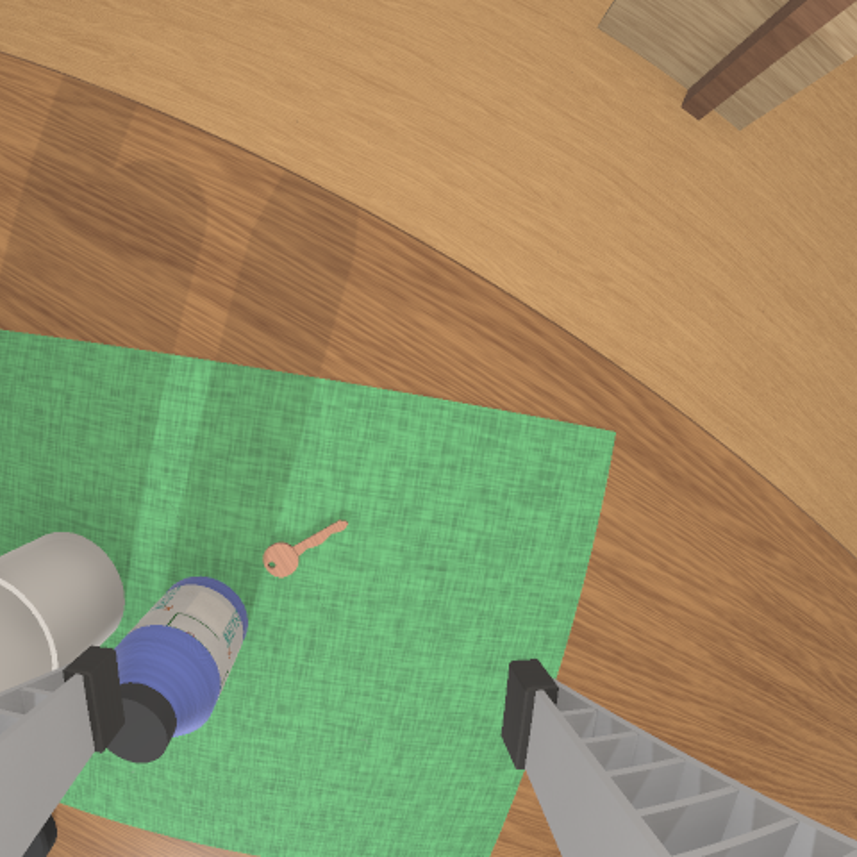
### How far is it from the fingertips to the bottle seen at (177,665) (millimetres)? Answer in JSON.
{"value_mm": 114}

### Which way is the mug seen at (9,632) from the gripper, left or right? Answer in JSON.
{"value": "left"}

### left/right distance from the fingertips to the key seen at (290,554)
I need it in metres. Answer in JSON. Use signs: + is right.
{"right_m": -0.024}

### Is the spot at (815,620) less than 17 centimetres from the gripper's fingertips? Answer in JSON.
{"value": false}

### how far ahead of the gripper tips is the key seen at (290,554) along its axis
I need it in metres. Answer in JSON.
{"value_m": 0.177}

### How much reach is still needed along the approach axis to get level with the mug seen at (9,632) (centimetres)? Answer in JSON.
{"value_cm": 14.8}

